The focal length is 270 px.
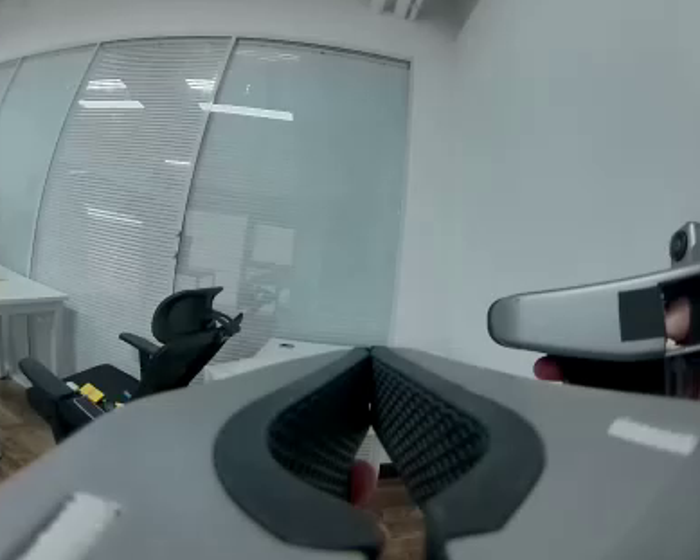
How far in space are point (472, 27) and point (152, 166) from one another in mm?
1964

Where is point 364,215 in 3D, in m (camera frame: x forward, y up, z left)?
(1.296, 0.314, -0.068)

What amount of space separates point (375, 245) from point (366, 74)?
971 millimetres

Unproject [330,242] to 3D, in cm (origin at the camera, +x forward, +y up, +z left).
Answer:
(129.5, 17.9, 9.6)

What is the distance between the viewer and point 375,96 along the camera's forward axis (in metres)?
1.247

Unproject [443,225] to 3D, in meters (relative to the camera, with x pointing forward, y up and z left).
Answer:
(1.307, 0.264, -0.474)

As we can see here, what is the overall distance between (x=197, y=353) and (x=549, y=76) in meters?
1.501

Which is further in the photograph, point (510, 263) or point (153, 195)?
point (153, 195)

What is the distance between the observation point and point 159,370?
0.671 meters

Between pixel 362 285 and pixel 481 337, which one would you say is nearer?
pixel 481 337

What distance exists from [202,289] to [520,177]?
1.176 meters

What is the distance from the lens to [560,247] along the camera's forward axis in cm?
68.4

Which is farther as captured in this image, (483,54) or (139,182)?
(139,182)

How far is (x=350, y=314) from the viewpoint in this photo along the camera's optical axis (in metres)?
1.329

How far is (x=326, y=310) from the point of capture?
1319 millimetres

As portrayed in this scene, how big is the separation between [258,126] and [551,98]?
132.1 centimetres

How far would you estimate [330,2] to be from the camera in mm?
1146

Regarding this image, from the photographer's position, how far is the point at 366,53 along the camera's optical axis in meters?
1.203

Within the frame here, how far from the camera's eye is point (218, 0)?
1.090 m

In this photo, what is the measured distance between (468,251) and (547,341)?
1181mm

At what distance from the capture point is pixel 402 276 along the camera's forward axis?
4.301ft
